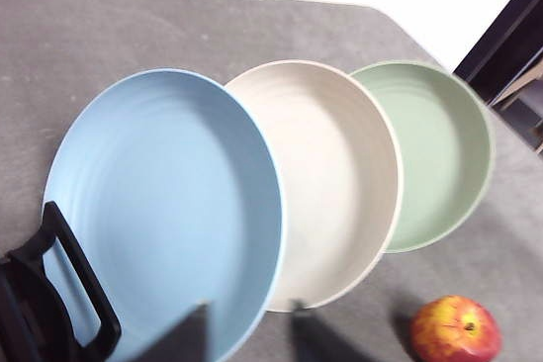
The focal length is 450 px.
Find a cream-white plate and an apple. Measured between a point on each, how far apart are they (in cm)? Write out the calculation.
Cream-white plate: pixel (329, 136), depth: about 36.0 cm
Apple: pixel (455, 332), depth: about 41.0 cm
Gap across the image: about 20.9 cm
Depth gap = 41.0 - 36.0 = 5.0 cm
Straight-line distance = sqrt(gap across the image^2 + depth gap^2) = sqrt(20.9^2 + 5.0^2) = 21.5 cm
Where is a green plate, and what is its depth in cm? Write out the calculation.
Pixel: (435, 114)
Edges: (413, 62), (447, 234)
Size in pixels = sqrt((447 - 413)^2 + (234 - 62)^2) = 175 px
Real size: about 17.9 cm
Distance from the camera = focal length * real size / size in pixels = 450 * 17.9 / 175 = 46.0 cm
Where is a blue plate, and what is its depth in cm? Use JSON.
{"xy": [162, 181], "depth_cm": 30.9}
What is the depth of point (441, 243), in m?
0.568
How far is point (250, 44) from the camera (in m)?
0.693
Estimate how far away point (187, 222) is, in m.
0.299
